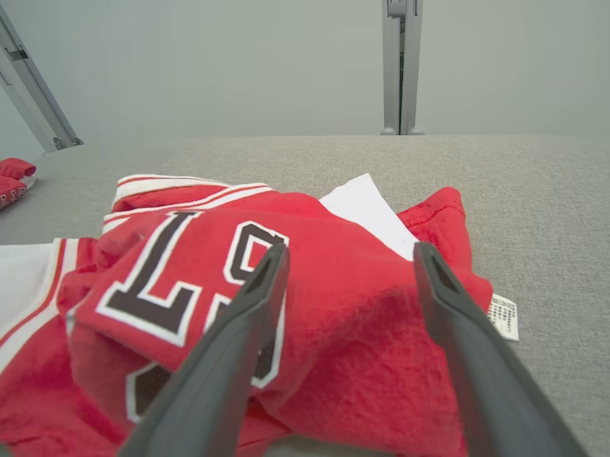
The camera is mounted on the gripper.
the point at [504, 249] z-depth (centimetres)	21
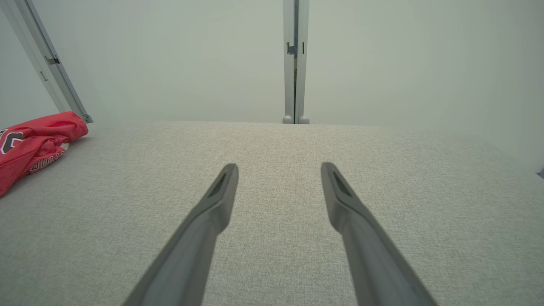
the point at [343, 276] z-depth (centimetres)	20
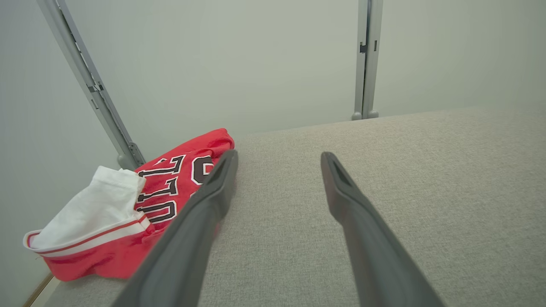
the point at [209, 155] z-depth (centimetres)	29
